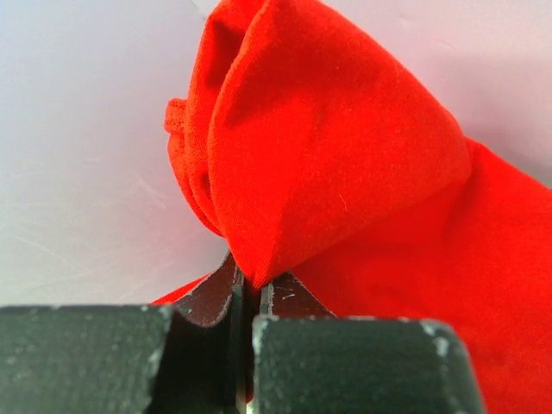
<question>Depth to point (381, 236), please. Measure in cm.</question>
<answer>18.2 cm</answer>
<question>Give the 3D distance separating point (241, 120) and point (426, 210). Measure in cm.</question>
<answer>13.6 cm</answer>
<question>Please report the distance between the lens and point (178, 96). Measure in cm.</question>
<answer>29.0 cm</answer>
